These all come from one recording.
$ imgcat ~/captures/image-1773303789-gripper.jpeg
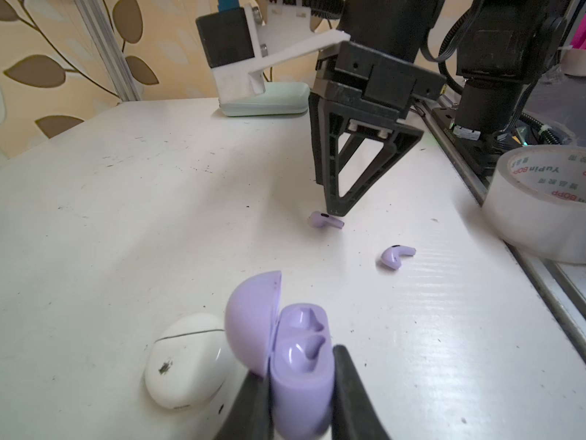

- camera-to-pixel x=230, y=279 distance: 8.1 inches
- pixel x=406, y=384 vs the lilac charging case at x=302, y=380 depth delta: 2.6 inches
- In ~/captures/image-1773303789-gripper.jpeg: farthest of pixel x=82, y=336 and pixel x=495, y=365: pixel x=82, y=336
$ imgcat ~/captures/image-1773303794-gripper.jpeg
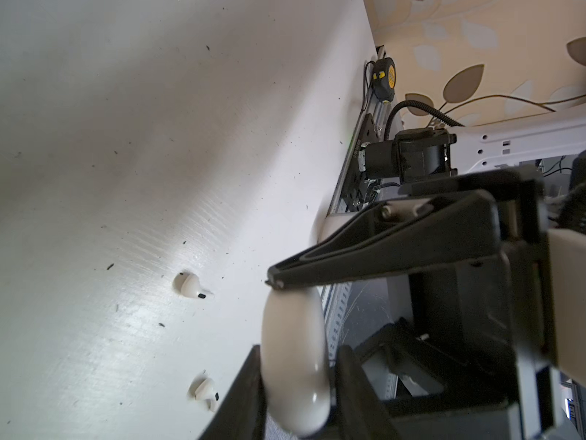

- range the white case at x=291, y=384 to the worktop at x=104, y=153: 6.5 inches
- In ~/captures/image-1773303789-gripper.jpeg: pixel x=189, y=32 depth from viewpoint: 23.9 inches
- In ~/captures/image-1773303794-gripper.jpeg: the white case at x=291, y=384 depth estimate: 2.8 inches
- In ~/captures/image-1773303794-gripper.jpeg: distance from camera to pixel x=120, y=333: 6.4 inches
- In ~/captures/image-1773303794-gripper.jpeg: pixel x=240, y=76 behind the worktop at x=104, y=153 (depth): 3.2 inches
